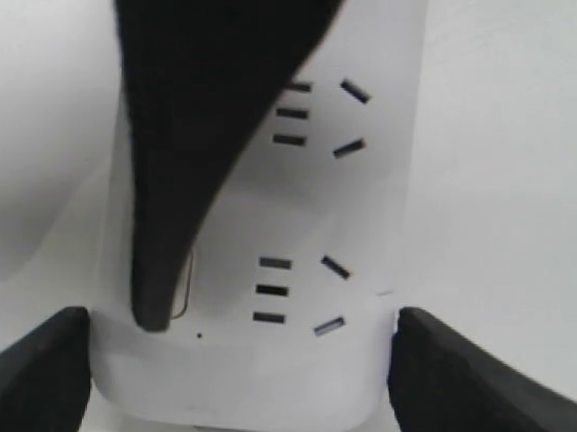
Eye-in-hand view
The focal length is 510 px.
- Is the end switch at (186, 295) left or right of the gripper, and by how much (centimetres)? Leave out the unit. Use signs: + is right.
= -1.4
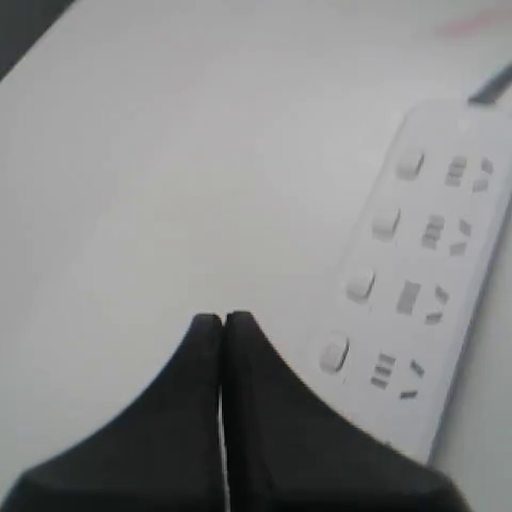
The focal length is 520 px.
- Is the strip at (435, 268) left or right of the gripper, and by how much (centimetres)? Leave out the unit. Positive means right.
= +11.3
